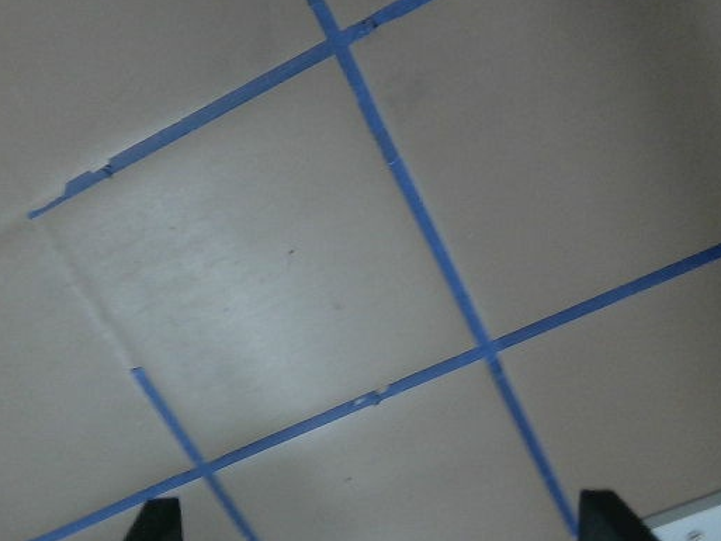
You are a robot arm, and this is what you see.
Q1. From the spot at pixel (671, 440), how far is the spot at pixel (336, 380)?
A) 10.3 inches B) 6.3 inches
A1. A) 10.3 inches

Q2. Find the depth of the spot at pixel (290, 455).
A) 9.3 inches B) 20.4 inches C) 13.8 inches D) 30.2 inches
A2. B) 20.4 inches

Q3. How far does the spot at pixel (398, 277) sit from the spot at pixel (543, 308)?
A) 4.2 inches B) 0.9 inches C) 1.9 inches D) 0.4 inches
A3. A) 4.2 inches

Q4. The spot at pixel (290, 455) is how far from the spot at pixel (80, 280)?
A) 8.3 inches B) 5.4 inches
A4. A) 8.3 inches

Q5. Tell me the distance between the camera and the spot at pixel (61, 283).
A) 47.3 inches B) 29.6 inches C) 18.5 inches
A5. C) 18.5 inches

Q6. what depth is the spot at pixel (543, 308) at
A) 32.2 inches B) 18.6 inches C) 10.8 inches D) 6.2 inches
A6. B) 18.6 inches

Q7. i need the depth for the spot at pixel (398, 277)
A) 18.4 inches B) 11.5 inches
A7. A) 18.4 inches

Q8. Estimate the distance from the camera to the spot at pixel (671, 440).
A) 9.9 inches B) 14.1 inches C) 28.5 inches D) 20.0 inches
A8. D) 20.0 inches

